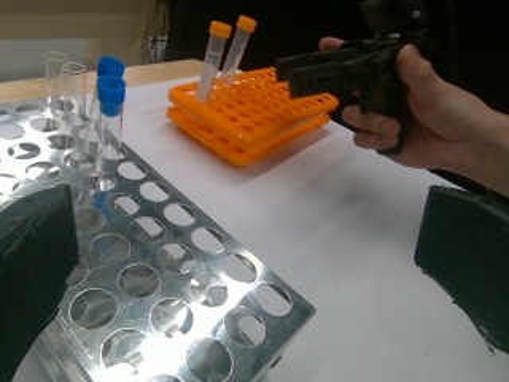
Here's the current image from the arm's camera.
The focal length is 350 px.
Query: If a person described the blue cap at (110, 83) as being to the left of the orange-capped tube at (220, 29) here, did they make an error?
Result: no
Query: If the true camera distance of the blue cap at (110, 83) were mistakenly recorded as the distance of the orange-capped tube, would the recorded value for the orange-capped tube be too low or too high?
Result: too low
Query: Dragging both straight at the camera, does the orange-capped tube reach it after the blue cap at (110, 83)?
Result: yes
